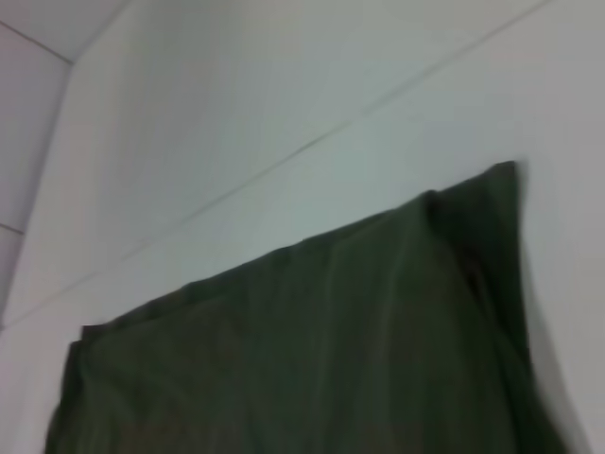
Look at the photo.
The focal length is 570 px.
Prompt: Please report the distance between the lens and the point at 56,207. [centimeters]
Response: Depth: 95.7 cm.

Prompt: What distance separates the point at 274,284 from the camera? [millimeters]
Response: Estimated at 445 mm.

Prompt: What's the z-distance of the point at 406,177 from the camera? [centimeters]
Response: It's roughly 39.5 cm from the lens.

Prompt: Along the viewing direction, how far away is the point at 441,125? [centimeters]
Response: Somewhere near 39.0 cm.

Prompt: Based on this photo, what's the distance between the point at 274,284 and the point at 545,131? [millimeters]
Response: Around 222 mm.

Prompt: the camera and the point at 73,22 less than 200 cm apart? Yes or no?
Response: yes

